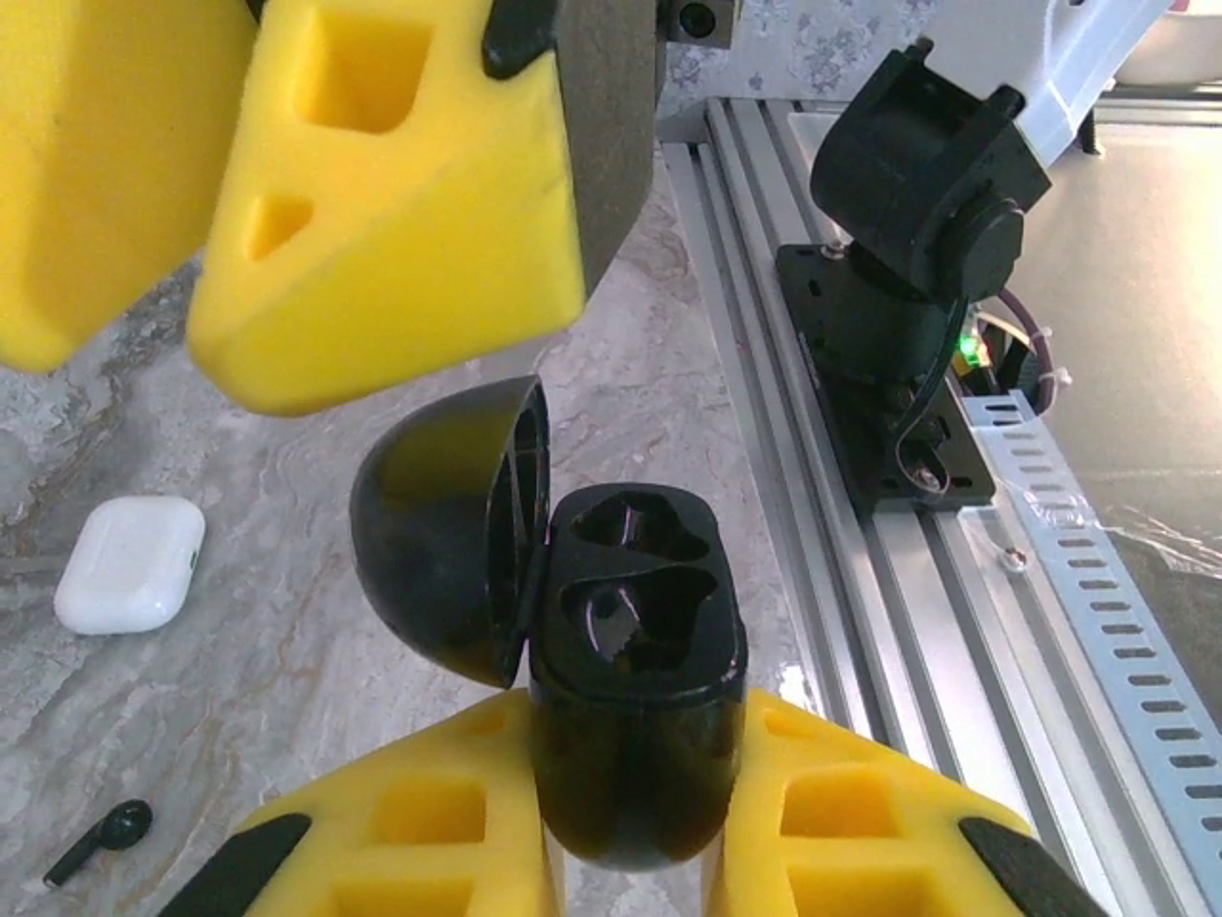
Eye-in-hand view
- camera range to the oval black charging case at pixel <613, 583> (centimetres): 7.4
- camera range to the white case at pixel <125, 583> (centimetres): 28.0
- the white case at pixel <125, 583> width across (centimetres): 4.5
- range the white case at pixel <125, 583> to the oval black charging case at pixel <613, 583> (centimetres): 27.8
